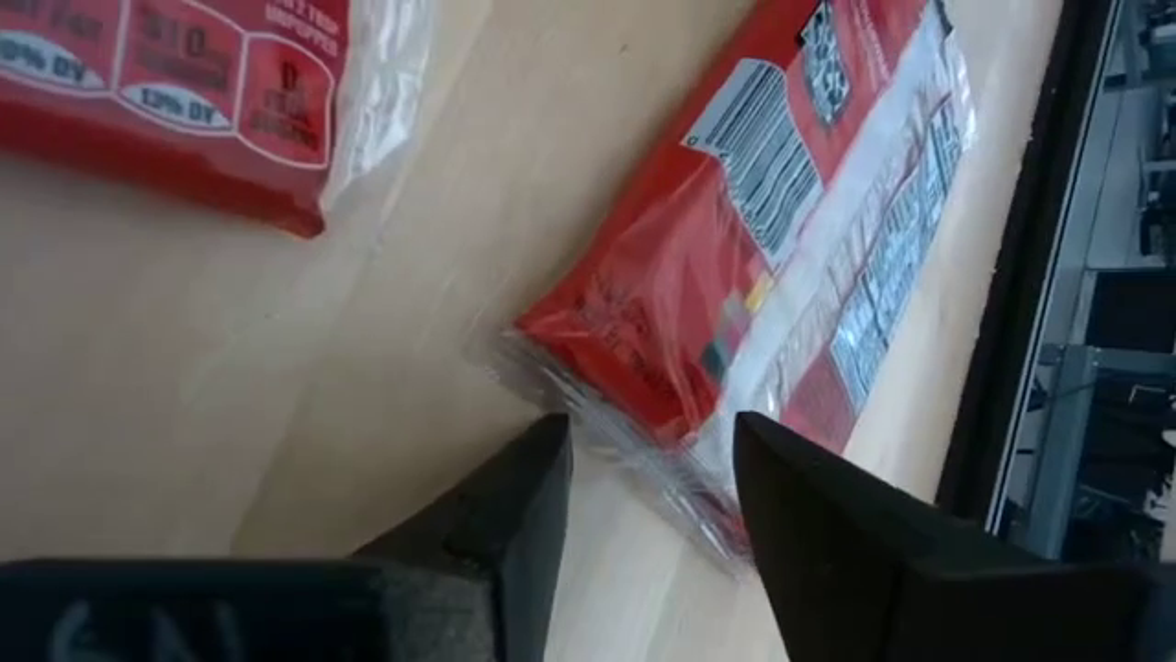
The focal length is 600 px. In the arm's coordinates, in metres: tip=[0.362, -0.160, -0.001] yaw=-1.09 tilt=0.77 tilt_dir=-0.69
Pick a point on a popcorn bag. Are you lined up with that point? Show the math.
Popcorn bag: pixel (721, 313)
Going straight down, the gripper lands at: (647, 435)
Error right in the picture: about 0.017 m
Error up in the picture: about 0.022 m
Picture right, in the arm's axes = (cos(yaw), sin(yaw)) = (cos(-1.09), sin(-1.09)) = (0.462, -0.887)
Picture up, in the arm's axes = (-sin(yaw), cos(yaw)) = (0.887, 0.462)
Move = error right * picture right + error up * picture up = 0.017 * (0.462, -0.887) + 0.022 * (0.887, 0.462) = (0.027, -0.005) m
New position = tip + move = (0.362, -0.160) + (0.027, -0.005) = (0.389, -0.165) m
Length of the move = sqrt(0.027^2 + (-0.005)^2) = 0.027 m
Lined up (within 0.02 m)? 0.027 >= 0.02, so no
